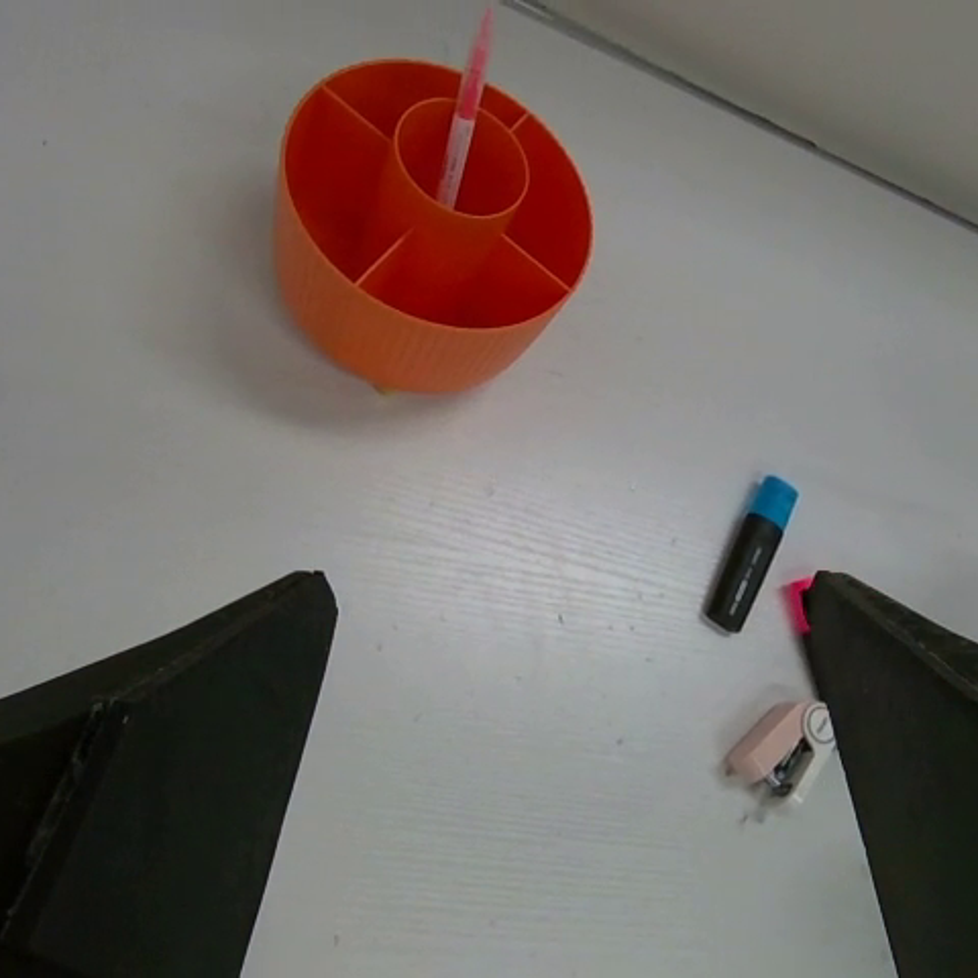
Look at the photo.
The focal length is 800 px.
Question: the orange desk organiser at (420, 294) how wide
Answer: 14.8 cm.

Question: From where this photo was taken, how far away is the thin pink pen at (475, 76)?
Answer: 34.9 cm.

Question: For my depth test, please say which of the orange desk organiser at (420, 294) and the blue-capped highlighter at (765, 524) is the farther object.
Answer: The blue-capped highlighter.

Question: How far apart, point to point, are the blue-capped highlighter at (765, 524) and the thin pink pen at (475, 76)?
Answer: 29.4 cm.

